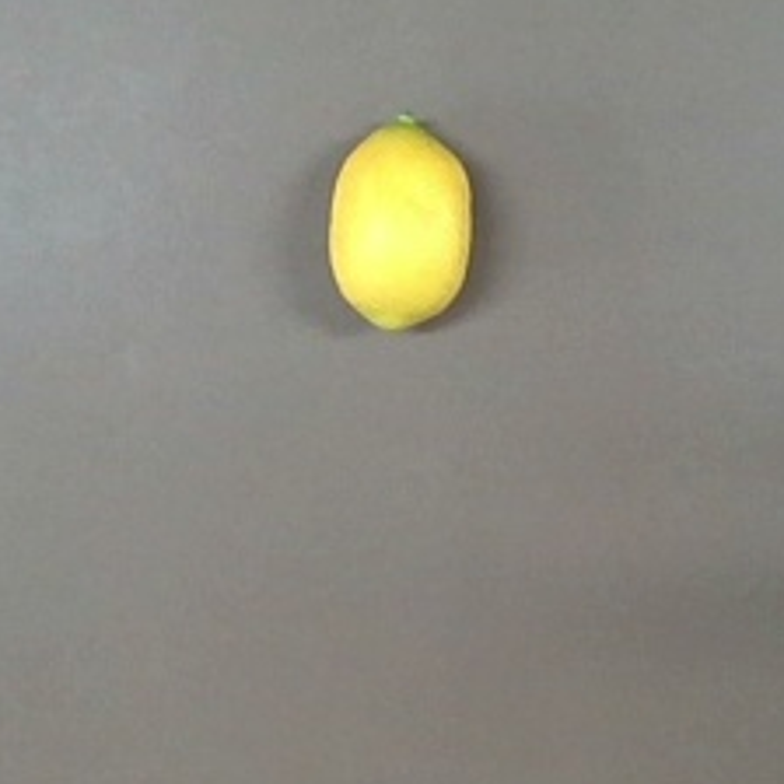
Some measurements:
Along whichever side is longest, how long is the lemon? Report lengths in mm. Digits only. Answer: 87
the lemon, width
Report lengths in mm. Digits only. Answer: 59
